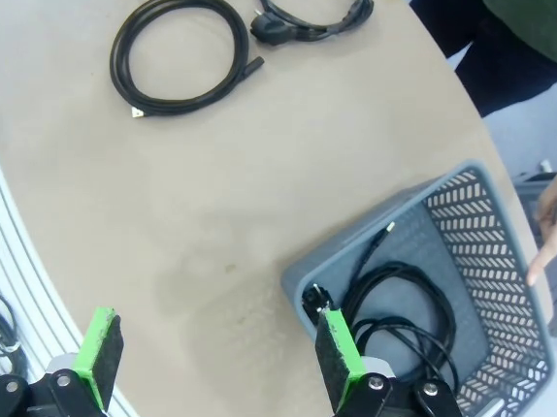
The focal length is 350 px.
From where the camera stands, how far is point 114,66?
1.164ft

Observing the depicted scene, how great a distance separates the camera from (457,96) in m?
0.448

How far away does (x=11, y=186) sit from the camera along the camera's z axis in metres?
0.335

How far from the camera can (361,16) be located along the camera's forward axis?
41.0cm

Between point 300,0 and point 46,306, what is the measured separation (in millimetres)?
588

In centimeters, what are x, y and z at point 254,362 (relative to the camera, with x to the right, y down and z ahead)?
(-2.7, 17.1, 36.9)

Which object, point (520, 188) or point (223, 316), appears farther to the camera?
point (520, 188)

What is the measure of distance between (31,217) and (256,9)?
376 mm

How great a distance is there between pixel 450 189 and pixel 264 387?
0.304 meters

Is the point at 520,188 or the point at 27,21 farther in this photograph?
the point at 520,188

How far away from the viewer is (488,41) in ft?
1.823

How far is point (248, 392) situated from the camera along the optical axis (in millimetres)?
364

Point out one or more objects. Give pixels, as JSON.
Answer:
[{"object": "person", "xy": [534, 20]}]

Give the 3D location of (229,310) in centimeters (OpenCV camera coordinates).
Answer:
(-5.3, 11.0, 37.0)

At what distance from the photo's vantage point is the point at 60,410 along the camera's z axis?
0.067 m

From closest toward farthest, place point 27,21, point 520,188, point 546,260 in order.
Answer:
point 546,260 → point 27,21 → point 520,188

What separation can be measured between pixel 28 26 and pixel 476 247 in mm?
638

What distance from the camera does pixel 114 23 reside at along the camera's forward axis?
372 mm
